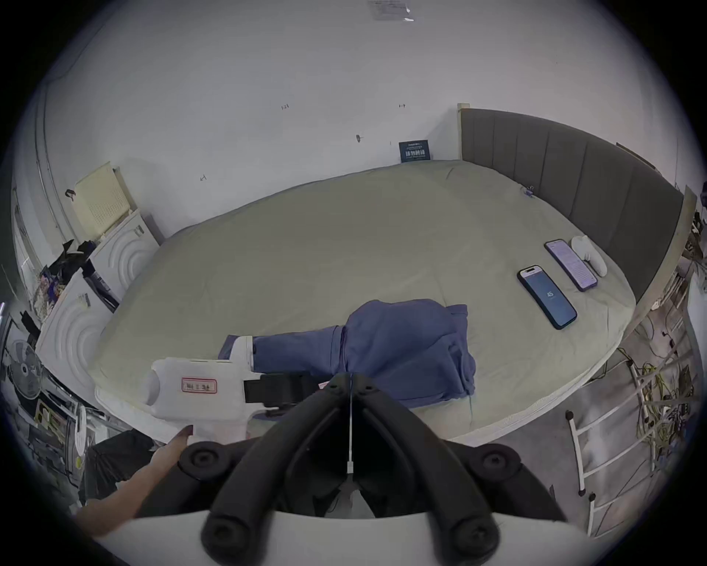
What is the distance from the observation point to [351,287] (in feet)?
1.381

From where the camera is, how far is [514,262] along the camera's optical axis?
0.372 metres

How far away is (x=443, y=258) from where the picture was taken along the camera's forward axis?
427 millimetres

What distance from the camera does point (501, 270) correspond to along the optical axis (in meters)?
0.369

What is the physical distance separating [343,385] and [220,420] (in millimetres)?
169

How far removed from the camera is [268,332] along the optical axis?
379 mm

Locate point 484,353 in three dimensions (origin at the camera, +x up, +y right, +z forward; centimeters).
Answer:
(-10.9, 20.2, 27.2)

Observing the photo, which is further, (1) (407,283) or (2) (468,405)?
(1) (407,283)

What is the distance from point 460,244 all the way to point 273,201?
0.912 metres

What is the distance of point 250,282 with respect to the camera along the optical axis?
50.4 cm

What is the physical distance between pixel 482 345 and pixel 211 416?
37.2 cm

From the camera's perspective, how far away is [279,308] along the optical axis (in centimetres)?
41.6

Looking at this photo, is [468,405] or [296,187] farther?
[296,187]

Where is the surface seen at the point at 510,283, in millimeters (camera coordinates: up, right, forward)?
(0, 313, 343)

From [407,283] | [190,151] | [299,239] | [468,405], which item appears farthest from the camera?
[190,151]

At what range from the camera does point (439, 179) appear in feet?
2.440

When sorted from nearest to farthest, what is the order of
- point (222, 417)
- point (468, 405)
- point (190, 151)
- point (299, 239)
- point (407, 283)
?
1. point (222, 417)
2. point (468, 405)
3. point (407, 283)
4. point (299, 239)
5. point (190, 151)

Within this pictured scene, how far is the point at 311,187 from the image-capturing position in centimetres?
101.0

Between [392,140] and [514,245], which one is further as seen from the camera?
[392,140]

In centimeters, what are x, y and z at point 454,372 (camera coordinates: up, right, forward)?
(-10.9, 12.5, 22.4)

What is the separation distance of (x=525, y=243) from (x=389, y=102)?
1005mm

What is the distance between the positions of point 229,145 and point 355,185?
0.806 meters

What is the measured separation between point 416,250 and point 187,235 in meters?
1.305
